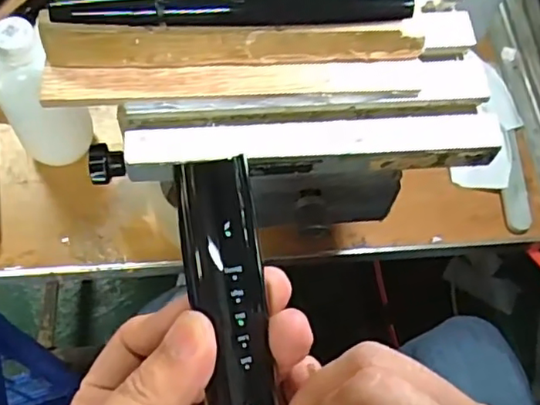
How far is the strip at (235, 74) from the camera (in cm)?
30.8
